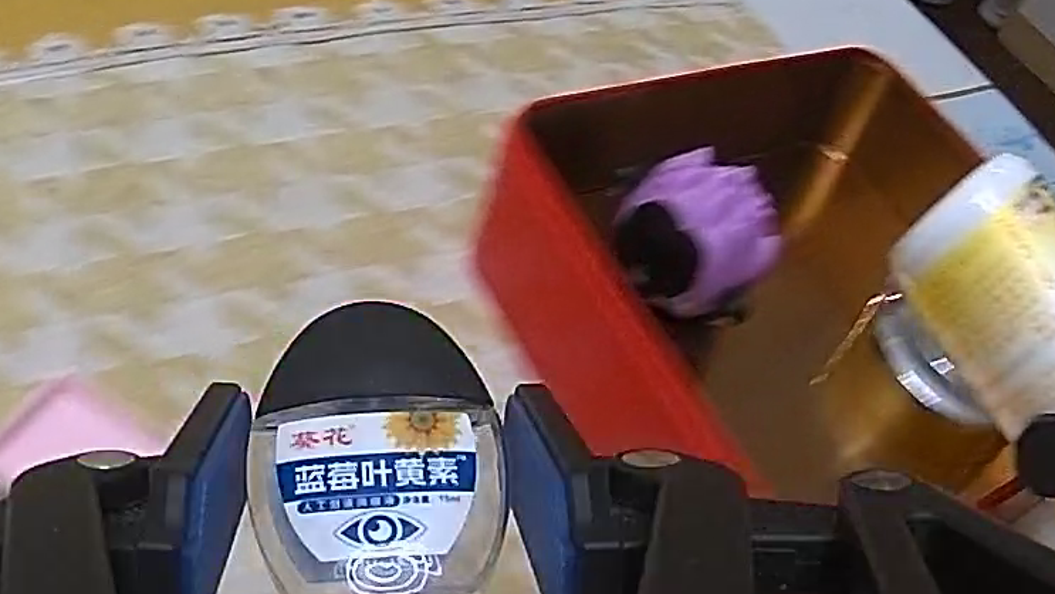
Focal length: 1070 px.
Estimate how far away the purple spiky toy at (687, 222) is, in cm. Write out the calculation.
Actual size ≈ 5.1 cm
Endpoints: (644, 174), (746, 289)
Size in the image = √((746 − 644)² + (289 − 174)²) = 154 px
Depth = focal length × actual size ÷ size in the image = 1070 × 5.1 ÷ 154 = 35.4 cm
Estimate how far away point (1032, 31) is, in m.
1.912
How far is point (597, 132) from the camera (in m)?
0.361
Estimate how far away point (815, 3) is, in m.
0.540
